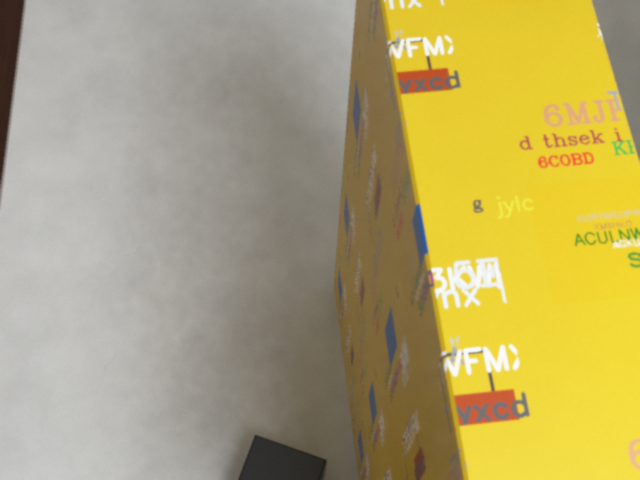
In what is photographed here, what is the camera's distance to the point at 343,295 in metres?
0.43

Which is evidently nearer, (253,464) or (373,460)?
(373,460)

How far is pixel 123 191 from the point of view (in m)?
0.52

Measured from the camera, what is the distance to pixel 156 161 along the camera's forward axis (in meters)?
0.52

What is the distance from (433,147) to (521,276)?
37 millimetres

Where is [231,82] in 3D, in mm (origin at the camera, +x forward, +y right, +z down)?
(547, -54, -95)

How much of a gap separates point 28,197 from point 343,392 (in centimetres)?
21.0

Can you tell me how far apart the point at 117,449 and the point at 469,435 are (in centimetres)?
31.0

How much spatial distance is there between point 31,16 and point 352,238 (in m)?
0.31

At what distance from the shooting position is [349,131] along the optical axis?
333 mm

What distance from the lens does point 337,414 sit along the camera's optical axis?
46.3cm

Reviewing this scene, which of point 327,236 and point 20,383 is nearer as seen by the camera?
point 20,383

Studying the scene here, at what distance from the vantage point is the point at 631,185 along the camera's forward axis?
8.12 inches

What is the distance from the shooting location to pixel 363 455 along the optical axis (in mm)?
407

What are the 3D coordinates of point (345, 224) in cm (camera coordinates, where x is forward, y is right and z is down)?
(38.6, 1.1, -0.7)

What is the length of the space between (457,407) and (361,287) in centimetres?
16.1

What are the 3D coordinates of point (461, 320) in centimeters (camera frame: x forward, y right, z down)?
(19.2, 3.0, 1.7)

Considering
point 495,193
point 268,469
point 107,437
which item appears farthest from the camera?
point 107,437

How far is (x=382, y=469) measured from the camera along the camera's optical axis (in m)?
0.33

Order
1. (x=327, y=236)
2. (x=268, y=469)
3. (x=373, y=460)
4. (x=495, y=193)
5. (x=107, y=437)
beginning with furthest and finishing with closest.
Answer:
(x=327, y=236) > (x=107, y=437) > (x=268, y=469) > (x=373, y=460) > (x=495, y=193)

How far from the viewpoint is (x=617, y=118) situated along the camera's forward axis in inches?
8.41

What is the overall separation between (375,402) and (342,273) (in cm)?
10.4

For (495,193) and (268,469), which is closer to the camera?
(495,193)
